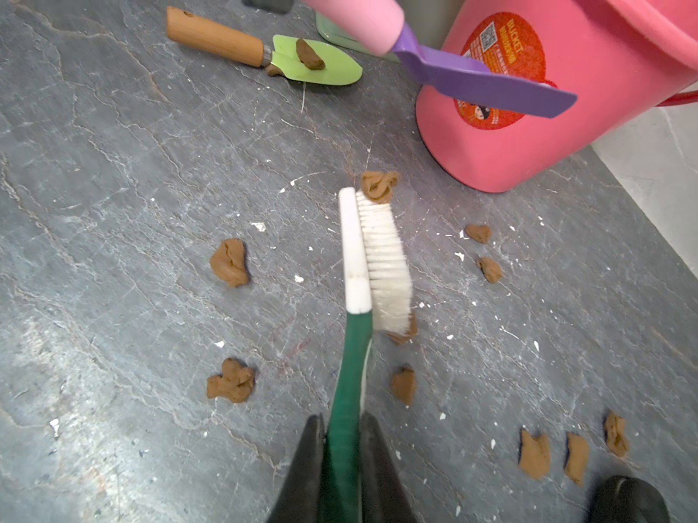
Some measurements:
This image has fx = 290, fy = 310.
Question: Tell me the distance from the viewpoint to the brush at (378,253). Use centimeters. Just the number.
Answer: 13.2

Question: Is the floor at (79,227) nearer the camera than the surface at (662,314), or is it the reverse?
Answer: floor at (79,227)

Question: Find the distance between the brush at (378,253) and the surface at (451,263). Use centimeters. Just the number.
Answer: 18.4

Question: Camera-to-green trowel at (341,73) range (centimeters)? Just the number.
Answer: 32.3

